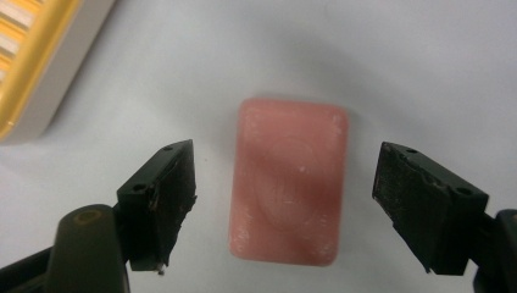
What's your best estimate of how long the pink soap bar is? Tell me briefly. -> around 73 millimetres
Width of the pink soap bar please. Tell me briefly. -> 49 millimetres or so.
